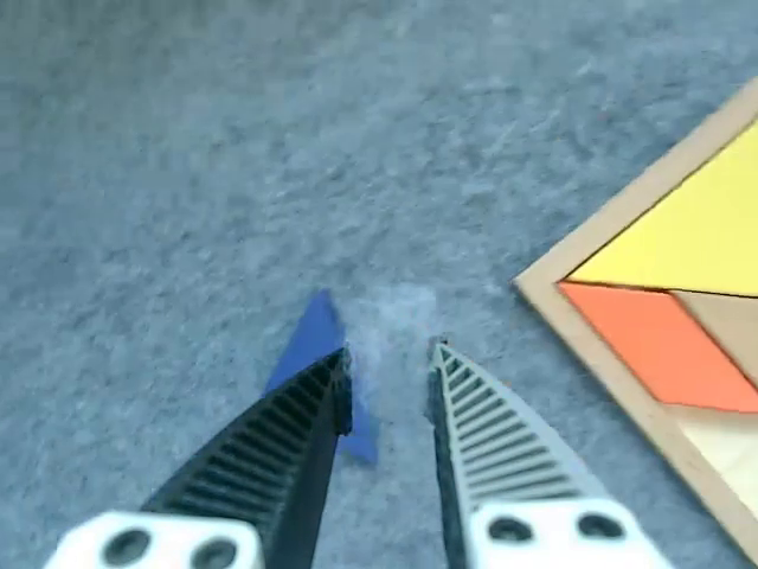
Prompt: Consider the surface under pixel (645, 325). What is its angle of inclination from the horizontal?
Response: 0°.

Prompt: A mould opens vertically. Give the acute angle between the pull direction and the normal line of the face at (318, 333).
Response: 2°.

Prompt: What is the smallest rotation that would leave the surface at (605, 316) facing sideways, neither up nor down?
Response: 90°.

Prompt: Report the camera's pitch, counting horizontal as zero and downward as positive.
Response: 81°.

